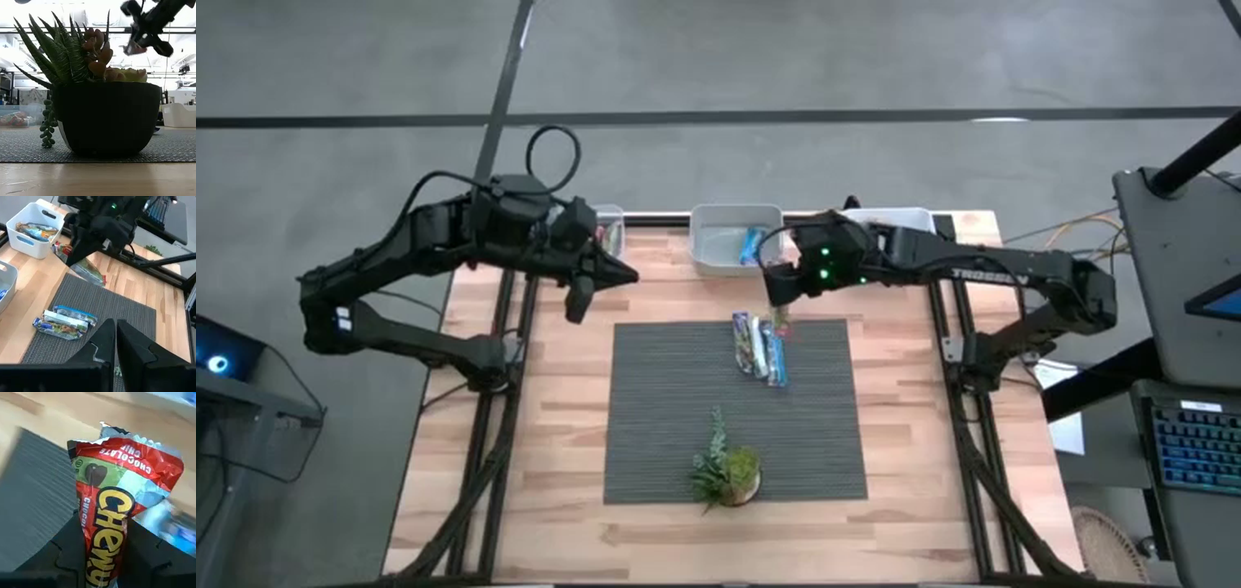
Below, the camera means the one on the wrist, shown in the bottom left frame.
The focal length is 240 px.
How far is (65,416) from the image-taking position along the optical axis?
38.7 centimetres

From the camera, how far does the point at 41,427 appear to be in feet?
1.339

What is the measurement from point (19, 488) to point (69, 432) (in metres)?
0.130

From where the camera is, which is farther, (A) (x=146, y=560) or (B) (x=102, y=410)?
(B) (x=102, y=410)

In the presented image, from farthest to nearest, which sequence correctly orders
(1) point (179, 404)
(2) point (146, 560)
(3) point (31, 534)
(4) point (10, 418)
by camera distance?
(4) point (10, 418)
(3) point (31, 534)
(1) point (179, 404)
(2) point (146, 560)

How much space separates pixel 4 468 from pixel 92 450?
398 millimetres

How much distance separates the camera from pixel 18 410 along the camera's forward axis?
17.42 inches

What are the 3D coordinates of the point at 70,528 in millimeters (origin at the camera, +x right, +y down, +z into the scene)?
(-10, 13, 84)

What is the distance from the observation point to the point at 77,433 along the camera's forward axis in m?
0.372

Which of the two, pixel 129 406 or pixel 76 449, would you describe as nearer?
pixel 76 449

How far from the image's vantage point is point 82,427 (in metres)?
0.369

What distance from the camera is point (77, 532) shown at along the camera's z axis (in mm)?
81

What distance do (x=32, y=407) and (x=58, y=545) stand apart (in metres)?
0.407

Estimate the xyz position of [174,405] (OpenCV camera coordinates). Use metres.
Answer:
(0.084, -0.093, 0.269)

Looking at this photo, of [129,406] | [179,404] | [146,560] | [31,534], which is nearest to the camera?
[146,560]

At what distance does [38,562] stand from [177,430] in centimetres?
28.4

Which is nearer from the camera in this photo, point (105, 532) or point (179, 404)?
point (105, 532)

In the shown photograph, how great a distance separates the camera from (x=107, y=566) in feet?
0.274

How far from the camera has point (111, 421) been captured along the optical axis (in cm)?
34.8

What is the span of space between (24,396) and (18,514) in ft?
0.727

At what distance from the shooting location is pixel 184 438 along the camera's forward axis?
29.9 centimetres

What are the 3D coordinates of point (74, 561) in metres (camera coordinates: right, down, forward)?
(-0.006, 0.019, 0.063)

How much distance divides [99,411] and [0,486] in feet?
0.743
